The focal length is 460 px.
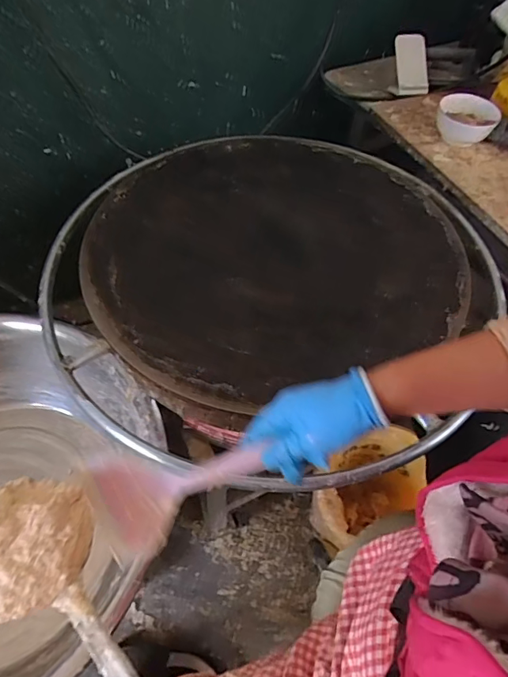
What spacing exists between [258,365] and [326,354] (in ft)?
0.300

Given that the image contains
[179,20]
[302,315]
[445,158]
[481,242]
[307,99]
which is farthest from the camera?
[307,99]

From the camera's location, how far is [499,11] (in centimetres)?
86.9

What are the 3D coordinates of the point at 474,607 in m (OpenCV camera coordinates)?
(0.093, 0.113, 0.193)

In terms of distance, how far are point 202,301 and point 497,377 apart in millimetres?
388

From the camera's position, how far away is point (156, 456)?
556 mm

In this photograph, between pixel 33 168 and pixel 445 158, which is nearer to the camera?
pixel 445 158

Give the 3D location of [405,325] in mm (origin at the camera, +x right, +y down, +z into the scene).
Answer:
(208, -18, 627)

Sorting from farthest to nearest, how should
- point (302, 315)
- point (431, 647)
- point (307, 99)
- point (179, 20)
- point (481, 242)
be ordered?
point (307, 99) > point (179, 20) > point (481, 242) > point (302, 315) > point (431, 647)

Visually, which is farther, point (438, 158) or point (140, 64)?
point (140, 64)

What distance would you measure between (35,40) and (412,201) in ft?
2.499

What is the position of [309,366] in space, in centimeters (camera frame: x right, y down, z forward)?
(7.1, 3.6, 58.6)

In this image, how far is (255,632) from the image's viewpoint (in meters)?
0.898

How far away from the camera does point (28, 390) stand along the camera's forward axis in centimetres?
90.2

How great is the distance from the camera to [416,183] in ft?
2.768

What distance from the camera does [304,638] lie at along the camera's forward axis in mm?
482

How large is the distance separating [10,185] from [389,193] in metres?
0.832

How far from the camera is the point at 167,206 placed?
77.1 cm

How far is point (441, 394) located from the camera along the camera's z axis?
0.389 meters

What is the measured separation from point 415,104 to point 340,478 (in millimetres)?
844

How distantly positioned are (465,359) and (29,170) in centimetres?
102.7

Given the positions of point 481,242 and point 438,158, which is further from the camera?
point 438,158

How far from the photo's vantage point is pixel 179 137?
1.178 meters
